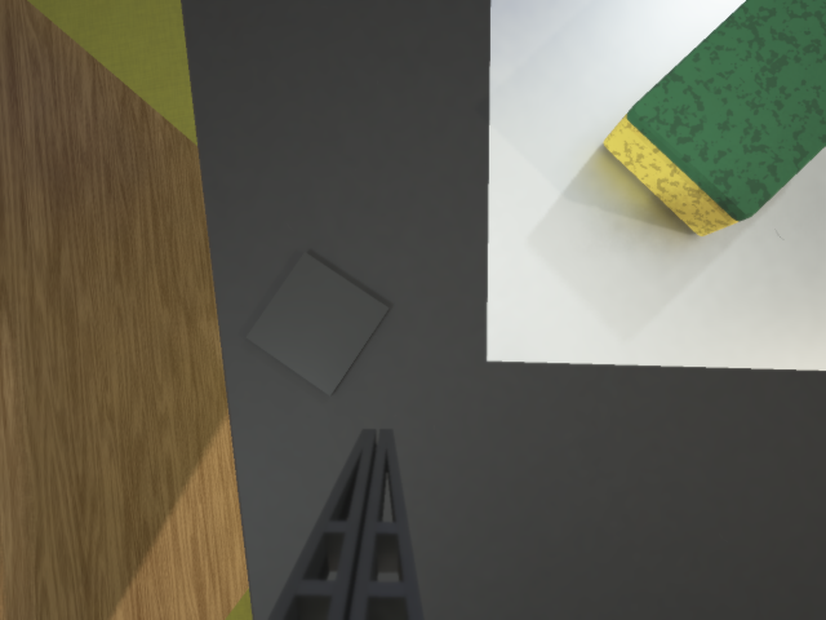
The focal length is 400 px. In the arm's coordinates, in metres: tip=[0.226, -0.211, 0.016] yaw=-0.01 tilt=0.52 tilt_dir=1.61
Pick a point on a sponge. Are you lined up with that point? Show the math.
Sponge: at (732, 115)
Where the gripper would land: (402, 395)
Gap right in the image ~ 0.132 m
Gap up in the image ~ 0.116 m
Image right, in the arm's axes = (cos(yaw), sin(yaw)) = (cos(-0.01), sin(-0.01)) = (1.000, -0.010)
Image up, in the arm's axes = (-sin(yaw), cos(yaw)) = (0.010, 1.000)
Move = gap right * image right + gap up * image up = 0.132 * (1.000, -0.010) + 0.116 * (0.010, 1.000) = (0.133, 0.115) m
New position = tip + move = (0.226, -0.211) + (0.133, 0.115) = (0.359, -0.096) m
Length of the move = sqrt(0.133**2 + 0.115**2) = 0.176 m
Lined up (within 0.02 m)? 0.176 >= 0.02, so no
